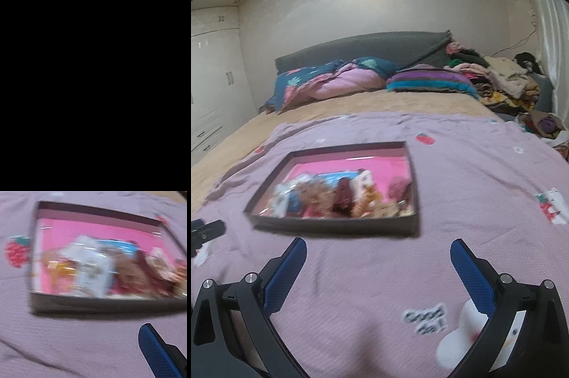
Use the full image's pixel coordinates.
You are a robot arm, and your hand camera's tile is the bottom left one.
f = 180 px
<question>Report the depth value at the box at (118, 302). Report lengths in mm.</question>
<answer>220</answer>
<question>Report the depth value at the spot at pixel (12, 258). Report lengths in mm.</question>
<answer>254</answer>
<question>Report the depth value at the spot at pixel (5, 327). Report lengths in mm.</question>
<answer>185</answer>
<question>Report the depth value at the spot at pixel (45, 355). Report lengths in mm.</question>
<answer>181</answer>
